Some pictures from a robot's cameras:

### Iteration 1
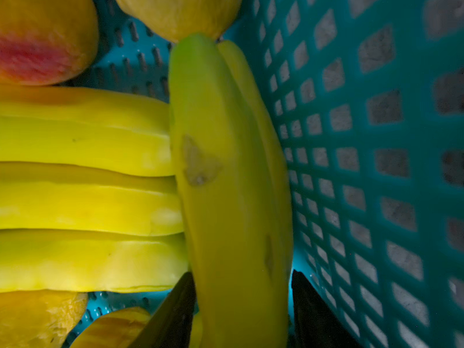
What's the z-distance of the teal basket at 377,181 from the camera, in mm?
It's roughly 45 millimeters from the lens.
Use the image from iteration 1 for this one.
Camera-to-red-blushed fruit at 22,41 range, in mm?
The depth is 72 millimeters.

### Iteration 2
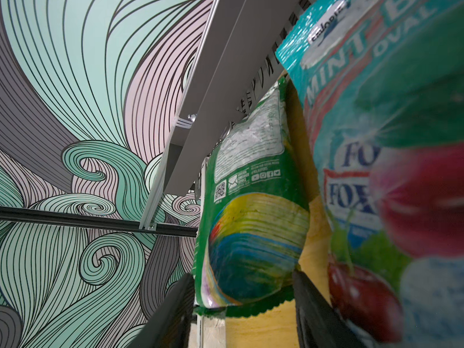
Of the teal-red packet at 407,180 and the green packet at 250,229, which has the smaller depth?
The teal-red packet is nearer.
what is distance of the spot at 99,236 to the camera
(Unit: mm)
Close to 705 millimeters.
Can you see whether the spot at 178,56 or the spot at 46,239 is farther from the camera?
The spot at 46,239, I'd say.
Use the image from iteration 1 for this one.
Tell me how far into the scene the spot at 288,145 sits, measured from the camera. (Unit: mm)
88 millimeters or so.

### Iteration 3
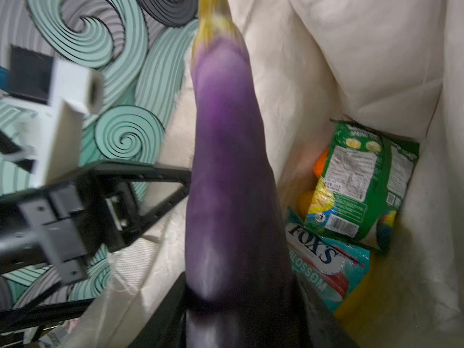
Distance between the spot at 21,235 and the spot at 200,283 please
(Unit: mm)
They're about 150 millimeters apart.
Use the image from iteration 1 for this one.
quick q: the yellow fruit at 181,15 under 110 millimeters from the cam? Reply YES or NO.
YES

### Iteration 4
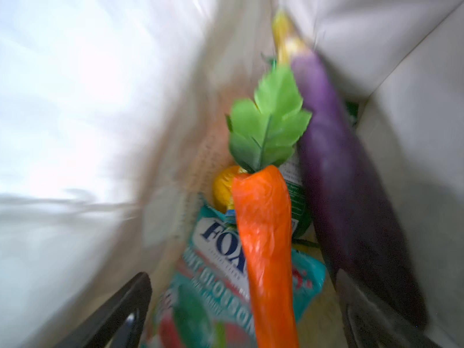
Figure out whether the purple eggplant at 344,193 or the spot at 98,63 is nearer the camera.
The spot at 98,63 is closer.
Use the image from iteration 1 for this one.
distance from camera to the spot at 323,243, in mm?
I'd estimate 80 millimeters.

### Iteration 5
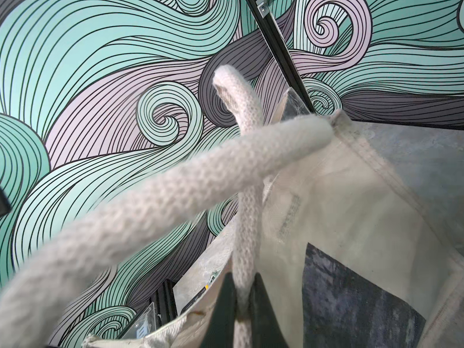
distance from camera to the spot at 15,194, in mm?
452 millimeters.
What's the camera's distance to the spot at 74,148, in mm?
471 millimeters from the camera.
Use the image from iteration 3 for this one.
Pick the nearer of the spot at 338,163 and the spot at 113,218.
Closer: the spot at 113,218
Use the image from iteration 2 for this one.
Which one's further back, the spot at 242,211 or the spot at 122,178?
The spot at 122,178 is more distant.
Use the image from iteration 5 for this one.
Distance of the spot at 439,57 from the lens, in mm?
Looks like 340 millimeters.
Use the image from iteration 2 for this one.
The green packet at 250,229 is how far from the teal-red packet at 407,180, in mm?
Roughly 62 millimeters.
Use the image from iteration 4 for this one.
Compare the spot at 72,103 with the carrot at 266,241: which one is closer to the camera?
It looks like the spot at 72,103 is nearer.
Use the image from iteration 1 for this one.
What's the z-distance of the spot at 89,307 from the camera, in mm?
I'd say 142 millimeters.
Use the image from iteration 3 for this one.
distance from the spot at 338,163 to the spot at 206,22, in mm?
Around 217 millimeters.
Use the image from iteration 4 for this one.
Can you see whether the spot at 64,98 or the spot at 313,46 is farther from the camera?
The spot at 313,46 is farther.
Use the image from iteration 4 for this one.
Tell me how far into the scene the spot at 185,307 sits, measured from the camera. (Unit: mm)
Somewhere near 167 millimeters.
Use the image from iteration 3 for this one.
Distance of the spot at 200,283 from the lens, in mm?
Estimated at 71 millimeters.
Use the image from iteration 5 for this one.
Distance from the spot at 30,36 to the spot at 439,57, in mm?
Roughly 774 millimeters in a straight line.
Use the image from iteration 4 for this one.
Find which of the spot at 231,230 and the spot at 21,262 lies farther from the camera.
The spot at 231,230, I'd say.
